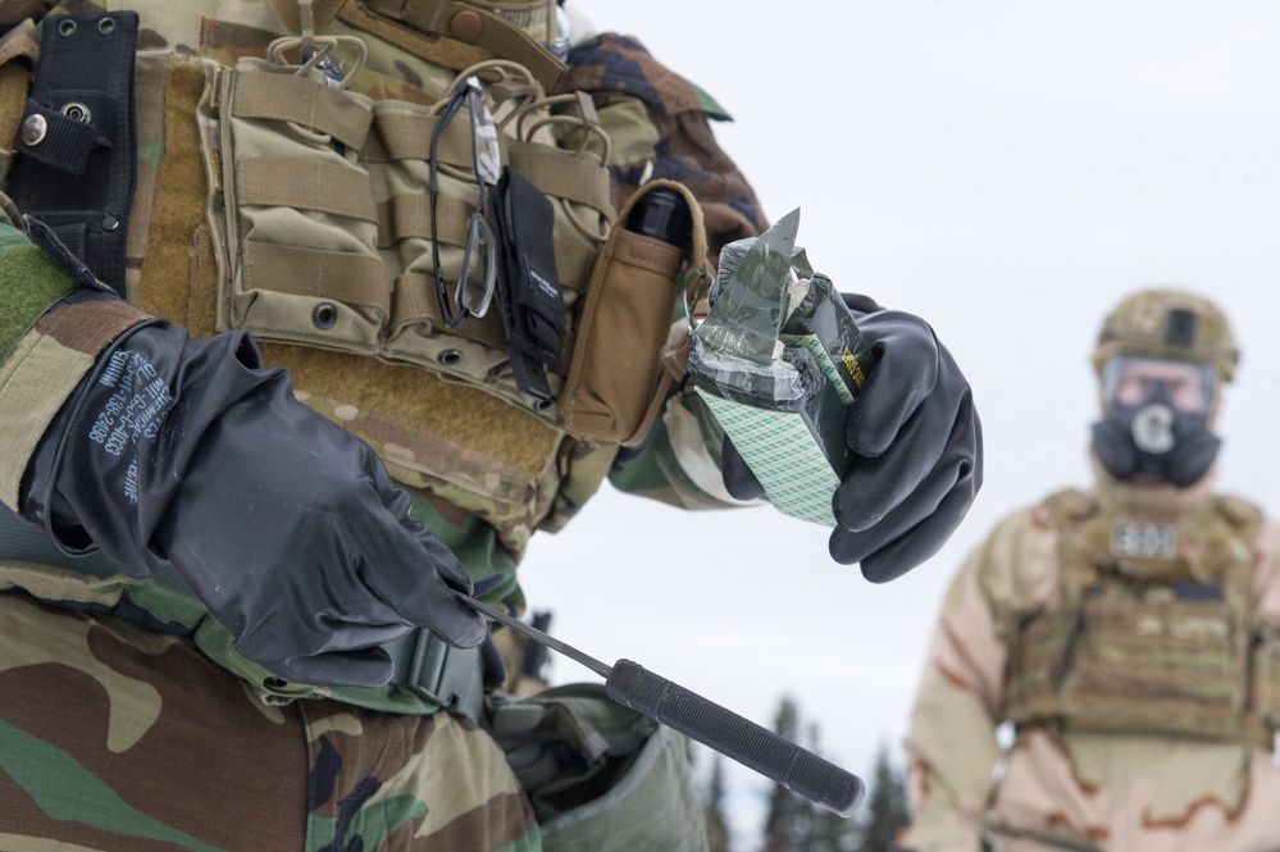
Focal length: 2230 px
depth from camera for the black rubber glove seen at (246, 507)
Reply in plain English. It's roughly 115 cm from the lens.
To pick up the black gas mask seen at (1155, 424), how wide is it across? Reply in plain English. Just about 22 cm.
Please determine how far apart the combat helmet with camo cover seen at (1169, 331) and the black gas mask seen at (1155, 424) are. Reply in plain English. approx 19 cm
